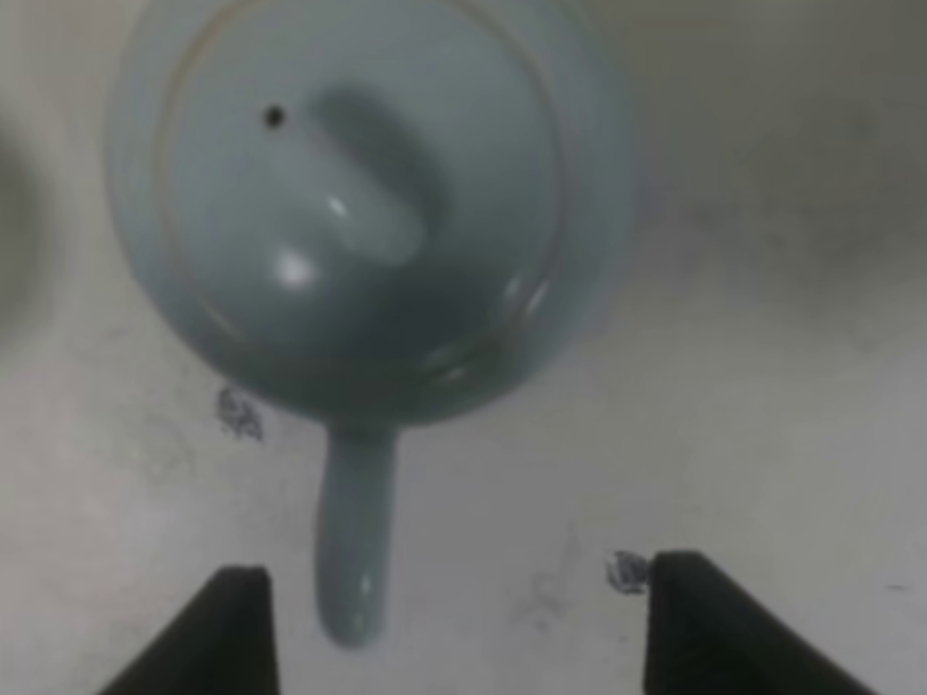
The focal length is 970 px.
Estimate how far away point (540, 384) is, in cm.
19.1
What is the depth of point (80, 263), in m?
0.190
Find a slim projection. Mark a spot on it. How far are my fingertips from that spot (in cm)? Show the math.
Where the fingertips would meet: pixel (440, 599), depth ≈ 12.0 cm
Slim projection: pixel (353, 533), depth ≈ 20.0 cm
Ahead = object depth − fingertip depth = 20.0 − 12.0 = 8.0 cm
Right of the fingertips ≈ -1.6 cm
Down from the fingertips ≈ 0.6 cm
Distance = √(ahead² + right² + down²) = √(8.0² + (-1.6)² + 0.6²) = 8.2 cm
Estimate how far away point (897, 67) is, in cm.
17.6
